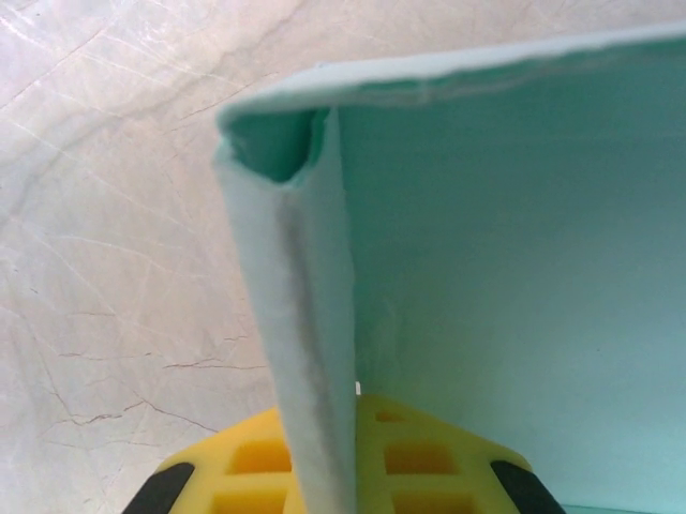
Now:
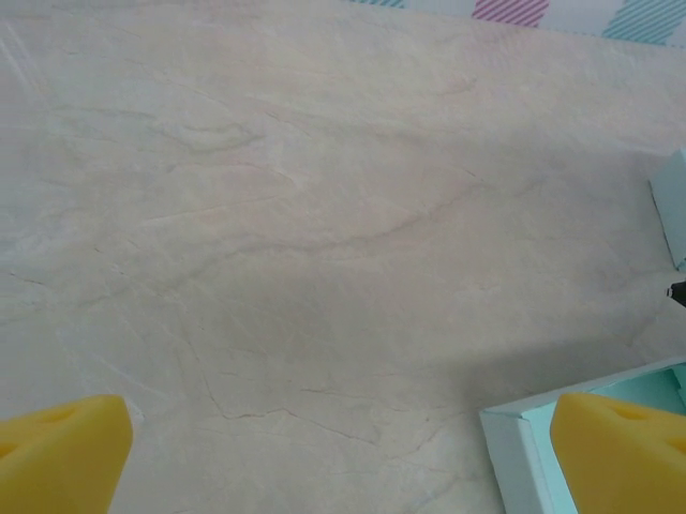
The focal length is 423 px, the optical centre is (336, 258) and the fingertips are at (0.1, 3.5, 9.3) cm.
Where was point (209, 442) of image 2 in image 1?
[62, 462]
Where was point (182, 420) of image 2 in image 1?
[29, 432]
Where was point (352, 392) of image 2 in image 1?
[242, 359]
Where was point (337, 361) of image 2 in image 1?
[215, 305]
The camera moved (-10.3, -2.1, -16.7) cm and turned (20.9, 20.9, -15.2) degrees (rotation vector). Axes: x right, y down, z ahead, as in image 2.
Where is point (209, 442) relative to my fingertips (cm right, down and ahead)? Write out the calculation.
Same point in image 1: (62, 462)
Lens distortion: small
Corrected for the turn = (62, 462) rotated by (-20.9, -20.9, 15.2) degrees = (-585, 715)
Shift in x = -585 - 209 = -794 px
Pixels from centre = -585 - 336 = -921 px
Depth = (focal length * move right - pixels from centre * move ahead) / shift = (423 * (-10.3) - (-921) * (-16.7)) / (-794) = (-4356.9 - 15380.7) / (-794) = -19737.6 / (-794) = 24.9 cm
Right of the camera: about -7.6 cm
Down from the camera: about 11.0 cm
Offset = (right, down, depth) - fingertips = (-7.6, 11.0, 24.9) - (0.1, 3.5, 9.3) = (-7.7, 7.5, 15.6) cm
Would closing now pinch that exact spot? no
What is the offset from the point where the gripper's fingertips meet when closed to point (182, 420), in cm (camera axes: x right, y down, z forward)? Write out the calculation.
Same point in image 1: (29, 432)
Lens distortion: small
Corrected for the turn = (29, 432) rotated by (-20.9, -20.9, 15.2) degrees = (-626, 635)
Shift in x = -626 - 182 = -808 px
Pixels from centre = -626 - 336 = -962 px
Depth = (focal length * move right - pixels from centre * move ahead) / shift = (423 * (-10.3) - (-962) * (-16.7)) / (-808) = (-4356.9 - 16065.4) / (-808) = -20422.3 / (-808) = 25.3 cm
Right of the camera: about -9.4 cm
Down from the camera: about 9.8 cm
Offset = (right, down, depth) - fingertips = (-9.4, 9.8, 25.3) - (0.1, 3.5, 9.3) = (-9.5, 6.3, 16.0) cm
Would closing now pinch that exact spot? no
